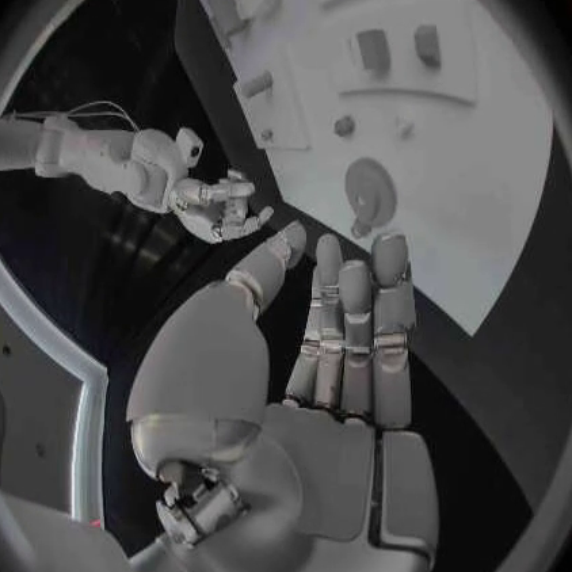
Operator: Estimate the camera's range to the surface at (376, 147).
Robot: Depth: 14.1 cm.
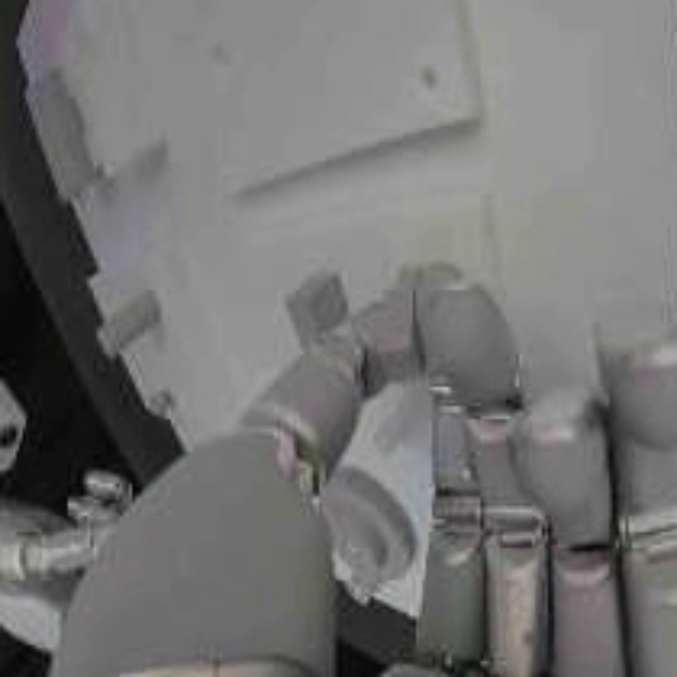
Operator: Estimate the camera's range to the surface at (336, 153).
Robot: Depth: 13.2 cm.
